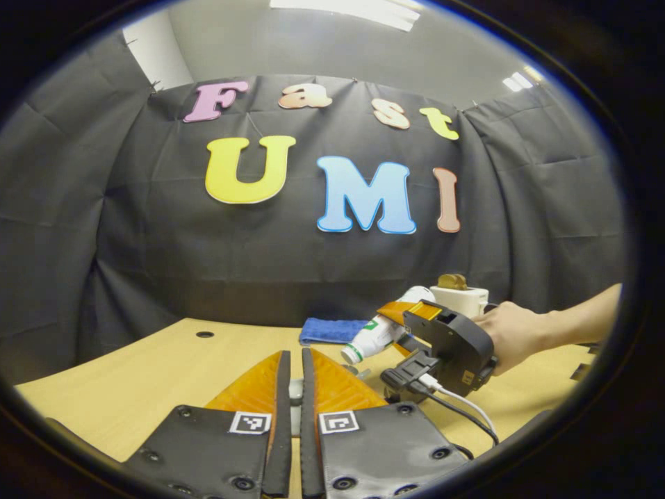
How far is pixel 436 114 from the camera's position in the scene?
3.194 feet

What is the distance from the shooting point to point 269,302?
2.398 feet

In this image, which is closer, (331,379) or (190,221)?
(331,379)

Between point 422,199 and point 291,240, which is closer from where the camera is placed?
point 291,240

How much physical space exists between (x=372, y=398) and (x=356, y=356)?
10.17 inches

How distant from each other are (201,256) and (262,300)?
11.05 inches

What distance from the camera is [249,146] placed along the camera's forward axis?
2.475ft

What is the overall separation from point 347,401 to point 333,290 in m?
0.69

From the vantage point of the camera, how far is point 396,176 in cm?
82.8

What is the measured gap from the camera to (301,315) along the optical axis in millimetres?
756

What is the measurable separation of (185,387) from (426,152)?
1250mm

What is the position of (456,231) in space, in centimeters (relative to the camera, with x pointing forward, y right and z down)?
(87.6, 55.5, -9.1)

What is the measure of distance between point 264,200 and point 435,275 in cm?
73.7

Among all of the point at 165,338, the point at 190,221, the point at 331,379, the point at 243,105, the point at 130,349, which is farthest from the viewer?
the point at 243,105

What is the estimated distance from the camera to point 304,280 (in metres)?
0.74

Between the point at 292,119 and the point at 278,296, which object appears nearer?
the point at 278,296

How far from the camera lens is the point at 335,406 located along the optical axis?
0.07 metres

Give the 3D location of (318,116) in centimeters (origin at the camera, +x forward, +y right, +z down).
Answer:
(83.0, -3.0, -67.6)

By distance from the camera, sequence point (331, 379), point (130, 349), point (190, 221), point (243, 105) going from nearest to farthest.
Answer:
1. point (331, 379)
2. point (130, 349)
3. point (190, 221)
4. point (243, 105)

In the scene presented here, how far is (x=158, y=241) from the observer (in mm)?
625

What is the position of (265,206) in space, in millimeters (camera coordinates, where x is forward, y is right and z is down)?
(735, -231, -175)

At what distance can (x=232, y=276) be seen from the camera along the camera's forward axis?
0.69m

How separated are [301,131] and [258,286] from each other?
2.378ft
